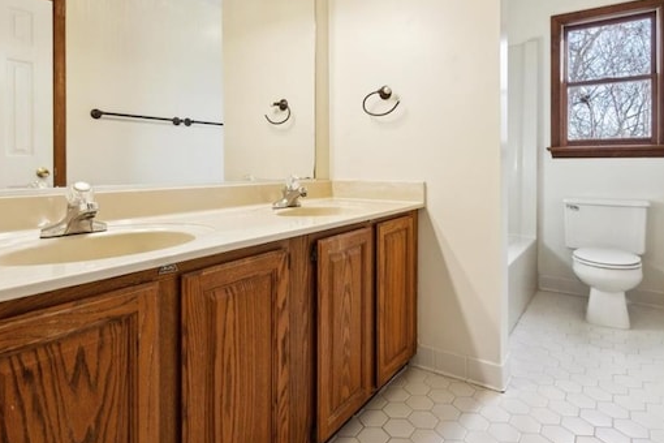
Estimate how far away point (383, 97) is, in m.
1.943
